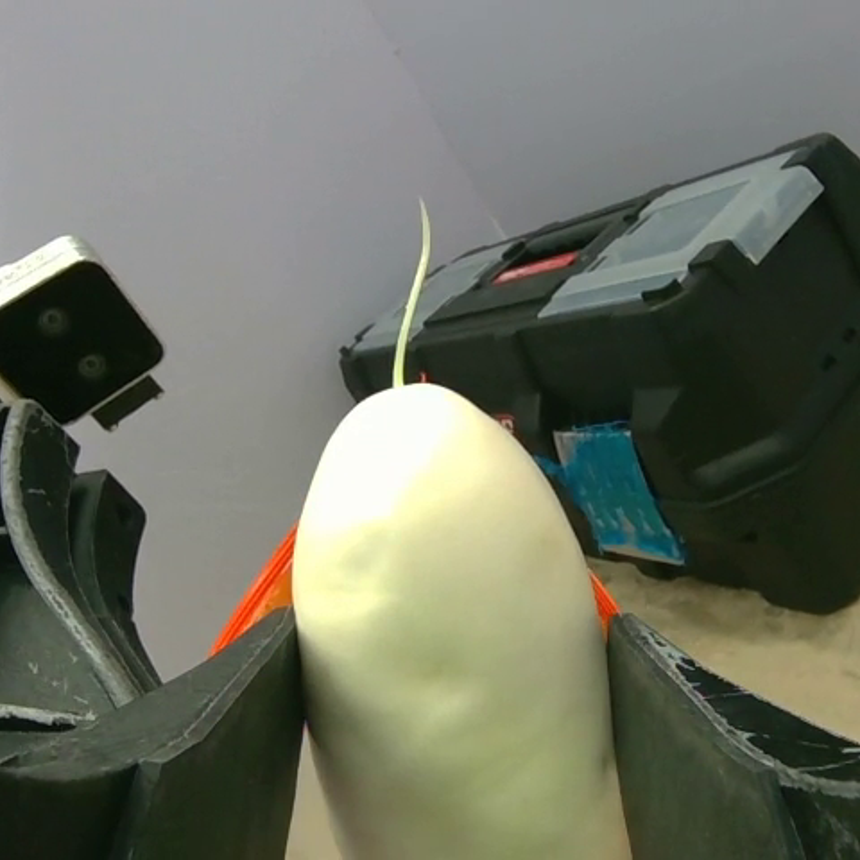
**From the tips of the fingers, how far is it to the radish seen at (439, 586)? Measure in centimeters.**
3.1 centimeters.

